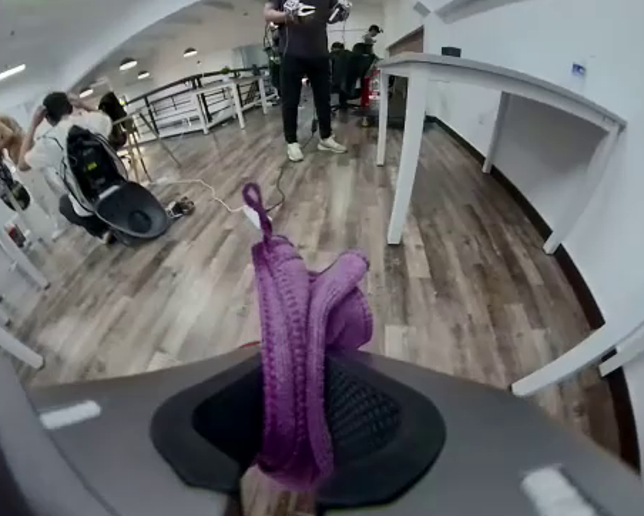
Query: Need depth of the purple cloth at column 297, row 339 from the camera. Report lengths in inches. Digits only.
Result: 3.5
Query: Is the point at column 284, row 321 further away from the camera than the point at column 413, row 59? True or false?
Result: false
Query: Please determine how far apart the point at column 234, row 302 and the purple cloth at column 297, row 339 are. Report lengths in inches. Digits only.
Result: 31.5
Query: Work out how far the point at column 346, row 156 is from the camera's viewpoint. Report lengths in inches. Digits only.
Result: 69.0
